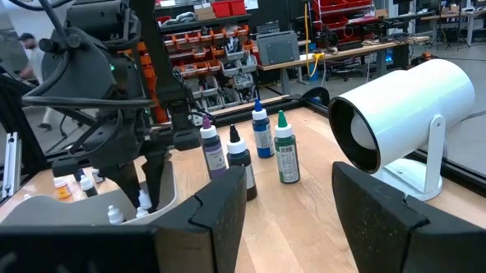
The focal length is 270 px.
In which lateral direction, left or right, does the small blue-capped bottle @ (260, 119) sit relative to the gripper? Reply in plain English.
To grasp the small blue-capped bottle @ (260, 119), the jaws have to slide left.

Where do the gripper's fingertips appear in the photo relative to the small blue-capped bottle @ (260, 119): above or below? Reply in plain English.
In the photo, the gripper's fingertips are below the small blue-capped bottle @ (260, 119).

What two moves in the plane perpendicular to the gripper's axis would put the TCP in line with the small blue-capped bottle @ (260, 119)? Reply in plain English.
To line the gripper up with the small blue-capped bottle @ (260, 119) in its own frame, it should move 2.0 cm to the left and 11.3 cm down.

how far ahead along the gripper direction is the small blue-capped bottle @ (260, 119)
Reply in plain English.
The gripper's remaining advance to be level with the small blue-capped bottle @ (260, 119) is 38.9 cm.

